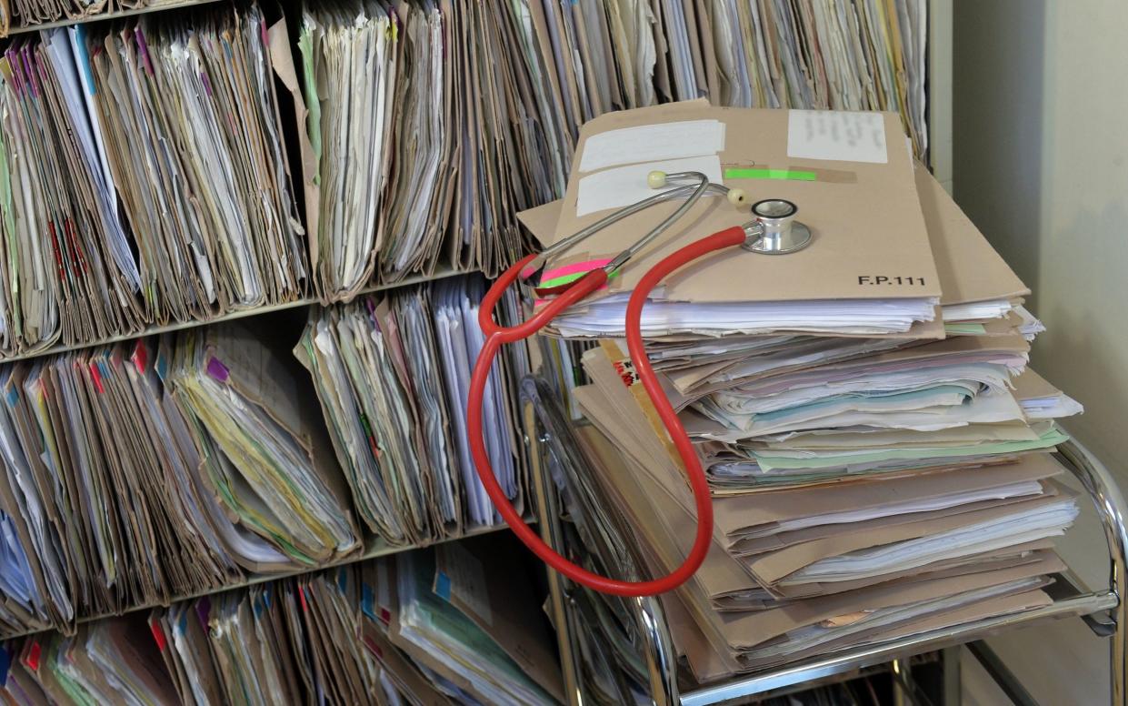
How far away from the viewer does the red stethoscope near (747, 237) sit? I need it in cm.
113.3 centimeters
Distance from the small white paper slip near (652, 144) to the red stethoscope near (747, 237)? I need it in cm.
16.7 centimeters
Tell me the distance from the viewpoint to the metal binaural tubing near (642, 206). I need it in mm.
1180 millimeters
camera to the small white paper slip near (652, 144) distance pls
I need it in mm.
1267 millimeters
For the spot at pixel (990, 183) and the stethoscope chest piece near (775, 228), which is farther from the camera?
the spot at pixel (990, 183)
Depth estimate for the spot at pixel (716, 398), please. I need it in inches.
44.7 inches
